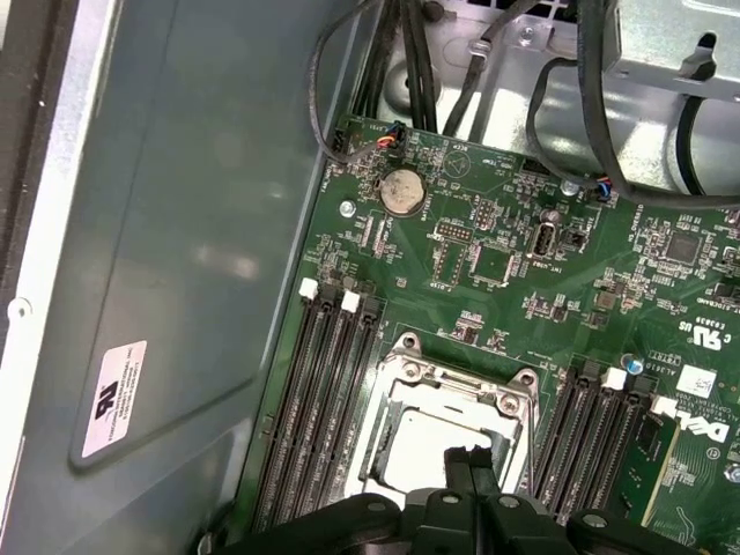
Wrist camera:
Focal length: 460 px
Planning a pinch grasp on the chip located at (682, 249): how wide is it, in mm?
12 millimeters
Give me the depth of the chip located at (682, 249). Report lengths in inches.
7.6 inches
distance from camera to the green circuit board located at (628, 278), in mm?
196 millimeters
